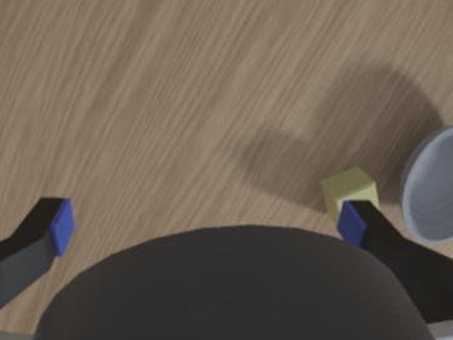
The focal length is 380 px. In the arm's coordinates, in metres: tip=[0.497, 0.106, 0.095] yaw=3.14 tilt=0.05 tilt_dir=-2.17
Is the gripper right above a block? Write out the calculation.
Block: pixel (347, 189)
Going straight down, the gripper lands at: (195, 136)
Gap right in the image ≈ 0.090 m
Gap up in the image ≈ -0.024 m
Image right, in the arm's axes = (cos(yaw), sin(yaw)) = (cos(3.14), sin(3.14)) = (-1.000, 0.002)
Image up, in the arm's axes = (-sin(yaw), cos(yaw)) = (-0.002, -1.000)
Move = gap right × image right + gap up × image up = 0.090 × (-1.000, 0.002) + (-0.024) × (-0.002, -1.000) = (-0.090, 0.024) m
Goal = tip + move = (0.497, 0.106) + (-0.090, 0.024) = (0.407, 0.130) m
Distance to move = √((-0.090)² + 0.024²) = 0.093 m
Lined up (within 0.02 m)? 0.093 ≥ 0.02, so no
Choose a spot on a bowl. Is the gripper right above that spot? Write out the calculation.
Bowl: pixel (448, 183)
Going straight down, the gripper lands at: (195, 136)
Gap right in the image ≈ 0.189 m
Gap up in the image ≈ -0.028 m
Image right, in the arm's axes = (cos(yaw), sin(yaw)) = (cos(3.14), sin(3.14)) = (-1.000, 0.002)
Image up, in the arm's axes = (-sin(yaw), cos(yaw)) = (-0.002, -1.000)
Move = gap right × image right + gap up × image up = 0.189 × (-1.000, 0.002) + (-0.028) × (-0.002, -1.000) = (-0.189, 0.028) m
Goal = tip + move = (0.497, 0.106) + (-0.189, 0.028) = (0.308, 0.134) m
Distance to move = √((-0.189)² + 0.028²) = 0.191 m
Lined up (within 0.02 m)? 0.191 ≥ 0.02, so no
